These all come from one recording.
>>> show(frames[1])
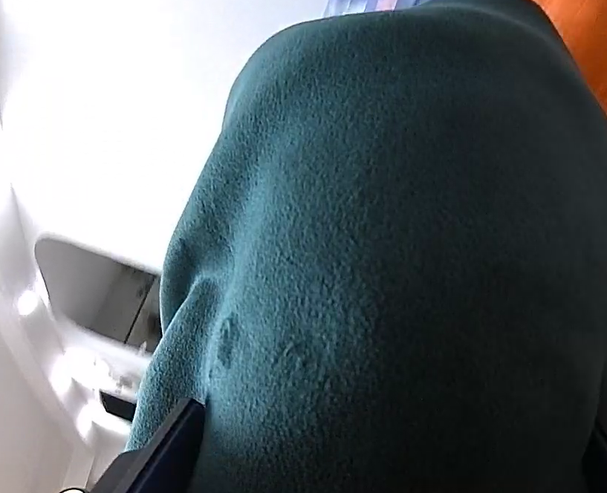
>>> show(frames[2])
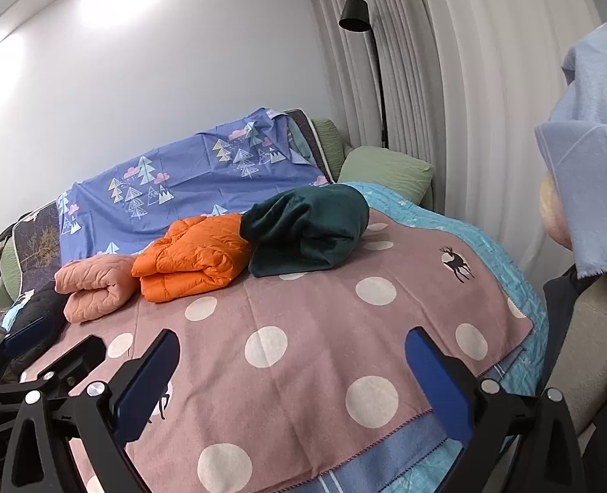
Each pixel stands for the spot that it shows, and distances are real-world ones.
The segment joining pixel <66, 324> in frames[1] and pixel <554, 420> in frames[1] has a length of 12.7 feet.
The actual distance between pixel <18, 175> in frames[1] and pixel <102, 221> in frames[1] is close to 2.1 feet.
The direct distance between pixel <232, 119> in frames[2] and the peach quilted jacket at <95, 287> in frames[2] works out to 3.8 feet.
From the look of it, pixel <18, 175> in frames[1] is 7.2 feet from the camera.
